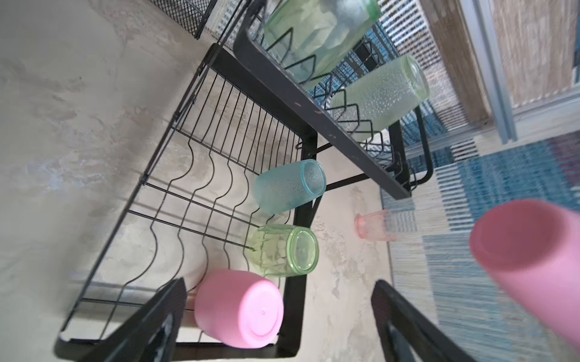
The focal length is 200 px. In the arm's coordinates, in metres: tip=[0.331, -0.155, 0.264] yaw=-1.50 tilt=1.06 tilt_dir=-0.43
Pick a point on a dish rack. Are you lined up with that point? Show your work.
Dish rack: at (246, 125)
Where the gripper would land if it went straight down: (150, 278)
Gap right in the image: about 0.116 m
Gap up in the image: about 0.271 m
Image right, in the arm's axes = (cos(yaw), sin(yaw)) = (cos(-1.50), sin(-1.50)) = (0.071, -0.997)
Image up, in the arm's axes = (-sin(yaw), cos(yaw)) = (0.997, 0.071)
Move = gap right * image right + gap up * image up = 0.116 * (0.071, -0.997) + 0.271 * (0.997, 0.071) = (0.278, -0.096) m
Goal = tip + move = (0.331, -0.155) + (0.278, -0.096) = (0.609, -0.251) m
Length of the move = sqrt(0.278^2 + (-0.096)^2) = 0.294 m
Lined up (within 0.02 m)? 0.294 >= 0.02, so no
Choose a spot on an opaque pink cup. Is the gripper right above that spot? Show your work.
Opaque pink cup: at (238, 313)
Where the gripper would land if it went straight down: (150, 278)
Gap right in the image: about 0.059 m
Gap up in the image: about -0.029 m
Image right, in the arm's axes = (cos(yaw), sin(yaw)) = (cos(-1.50), sin(-1.50)) = (0.071, -0.997)
Image up, in the arm's axes = (-sin(yaw), cos(yaw)) = (0.997, 0.071)
Move = gap right * image right + gap up * image up = 0.059 * (0.071, -0.997) + (-0.029) * (0.997, 0.071) = (-0.025, -0.061) m
Goal = tip + move = (0.331, -0.155) + (-0.025, -0.061) = (0.306, -0.216) m
Length of the move = sqrt((-0.025)^2 + (-0.061)^2) = 0.066 m
Lined up (within 0.02 m)? 0.066 >= 0.02, so no
